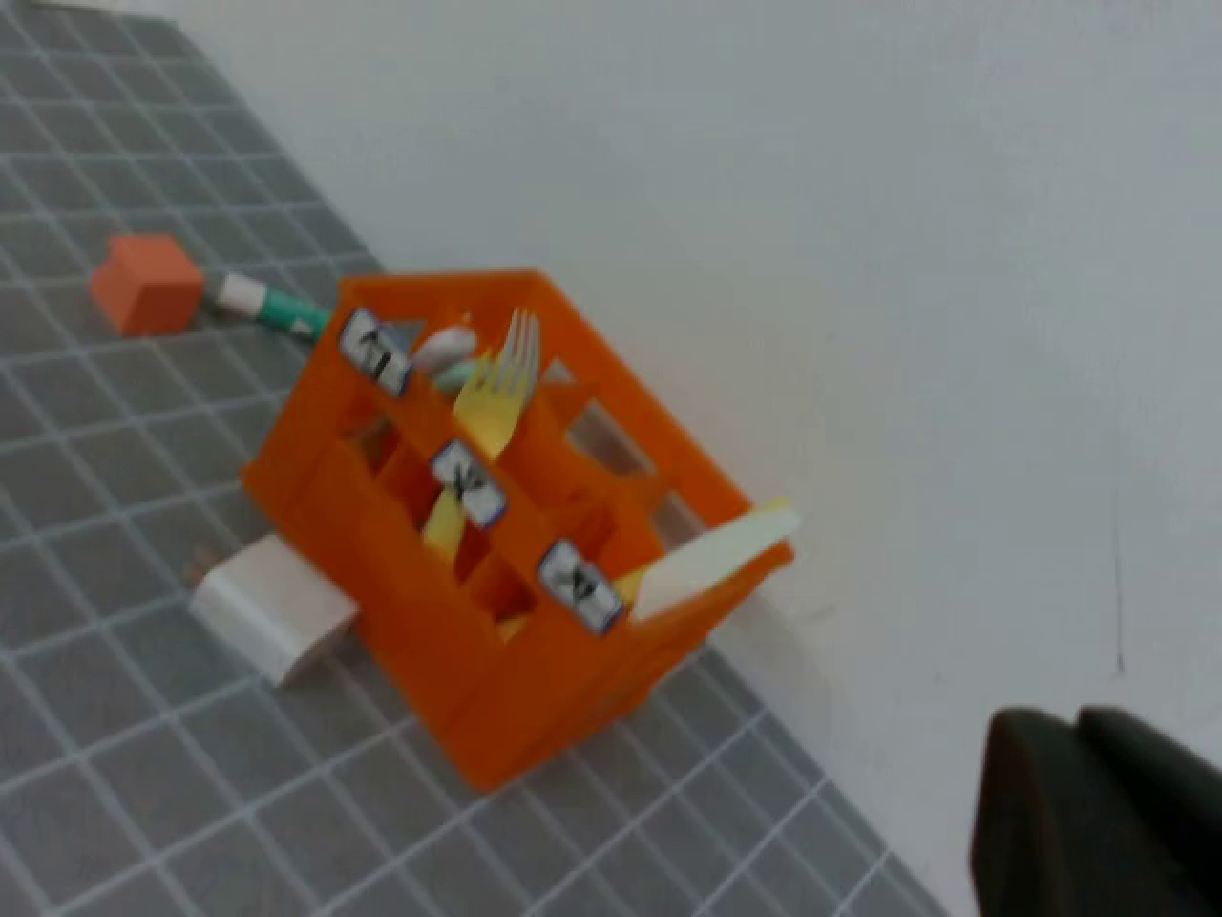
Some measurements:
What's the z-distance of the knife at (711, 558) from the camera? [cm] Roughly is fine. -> roughly 45 cm
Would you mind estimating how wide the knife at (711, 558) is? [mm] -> roughly 20 mm
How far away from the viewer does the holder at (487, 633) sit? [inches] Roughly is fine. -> roughly 18 in
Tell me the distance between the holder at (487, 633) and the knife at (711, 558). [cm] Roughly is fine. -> roughly 9 cm
